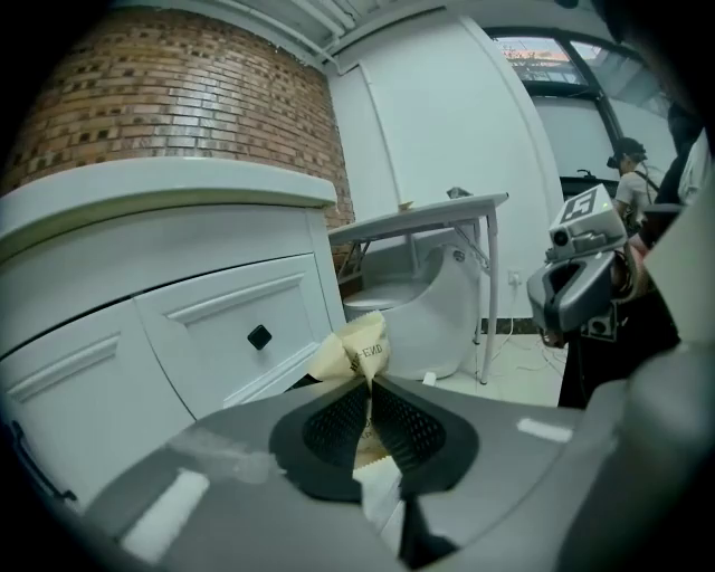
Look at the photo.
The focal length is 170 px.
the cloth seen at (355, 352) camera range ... 11 cm.
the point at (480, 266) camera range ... 58 cm.
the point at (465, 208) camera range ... 43 cm.
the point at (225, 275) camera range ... 20 cm.
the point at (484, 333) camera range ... 89 cm.
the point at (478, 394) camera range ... 55 cm.
